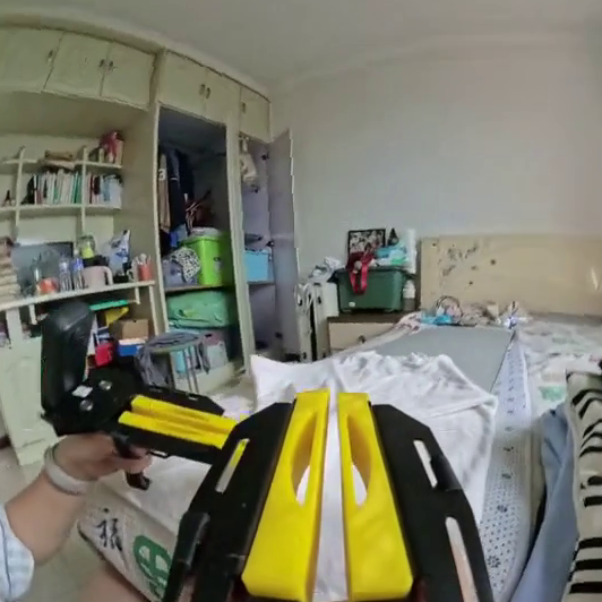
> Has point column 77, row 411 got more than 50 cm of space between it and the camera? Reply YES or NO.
NO.
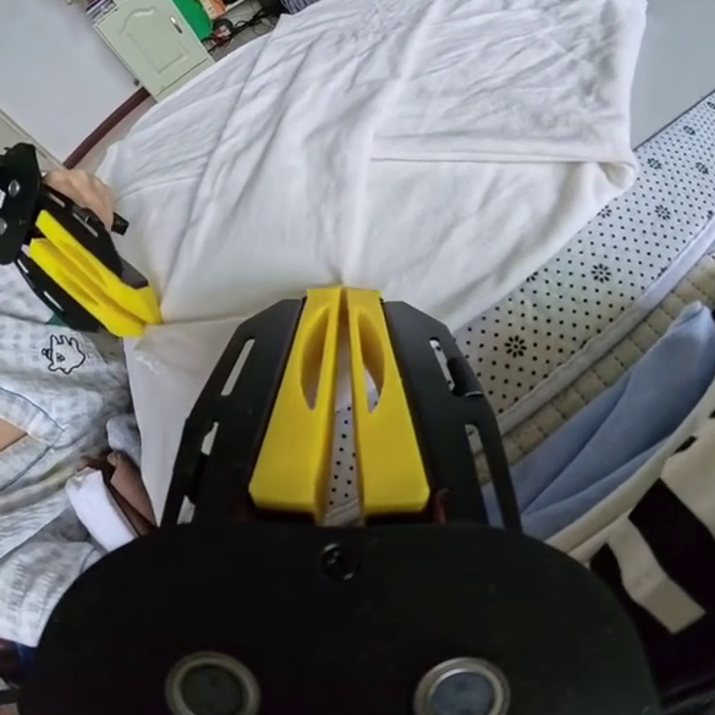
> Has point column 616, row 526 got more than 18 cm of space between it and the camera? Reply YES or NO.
NO.
